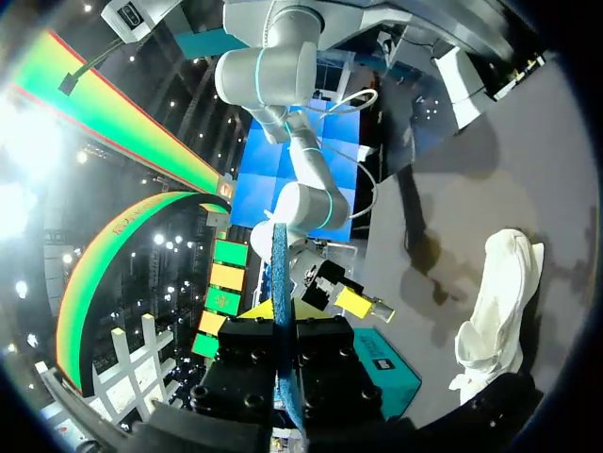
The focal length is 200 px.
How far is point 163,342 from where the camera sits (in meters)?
4.314

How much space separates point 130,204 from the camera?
12.423ft

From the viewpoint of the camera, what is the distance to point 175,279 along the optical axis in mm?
5652

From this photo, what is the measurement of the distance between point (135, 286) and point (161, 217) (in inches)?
82.45

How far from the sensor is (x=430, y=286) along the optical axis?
40.2cm

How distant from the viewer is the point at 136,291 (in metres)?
3.944

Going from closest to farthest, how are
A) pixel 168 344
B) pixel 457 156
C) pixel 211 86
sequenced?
pixel 457 156 < pixel 168 344 < pixel 211 86

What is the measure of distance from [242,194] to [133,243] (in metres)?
3.245

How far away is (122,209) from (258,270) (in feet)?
16.417

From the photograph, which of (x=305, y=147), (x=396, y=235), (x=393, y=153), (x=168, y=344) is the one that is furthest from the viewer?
(x=168, y=344)

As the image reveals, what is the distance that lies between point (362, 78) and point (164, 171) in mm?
5232

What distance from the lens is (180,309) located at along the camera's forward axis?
5881mm

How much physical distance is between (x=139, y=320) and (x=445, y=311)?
648.2cm

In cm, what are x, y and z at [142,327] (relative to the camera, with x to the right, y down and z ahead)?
(-438.7, 300.5, 399.3)

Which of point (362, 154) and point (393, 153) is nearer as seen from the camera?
point (393, 153)

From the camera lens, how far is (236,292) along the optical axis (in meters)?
6.926

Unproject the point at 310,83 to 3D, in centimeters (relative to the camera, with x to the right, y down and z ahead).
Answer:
(3.0, -24.9, 28.8)

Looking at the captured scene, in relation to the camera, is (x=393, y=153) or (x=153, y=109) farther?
(x=153, y=109)

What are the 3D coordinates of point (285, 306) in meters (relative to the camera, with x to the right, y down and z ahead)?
(-0.004, 0.041, 0.095)

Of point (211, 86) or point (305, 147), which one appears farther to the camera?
point (211, 86)

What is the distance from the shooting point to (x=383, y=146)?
256.8cm

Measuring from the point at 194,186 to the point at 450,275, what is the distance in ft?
20.654

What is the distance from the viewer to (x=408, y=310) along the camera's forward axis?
470mm
